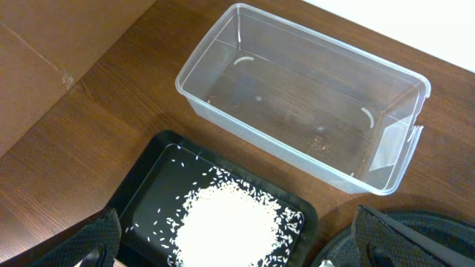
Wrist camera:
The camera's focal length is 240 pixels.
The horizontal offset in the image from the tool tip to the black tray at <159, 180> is 12.7 cm to the left.
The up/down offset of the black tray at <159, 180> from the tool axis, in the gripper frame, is 16.5 cm down.
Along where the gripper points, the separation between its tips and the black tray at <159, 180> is 24.4 cm.
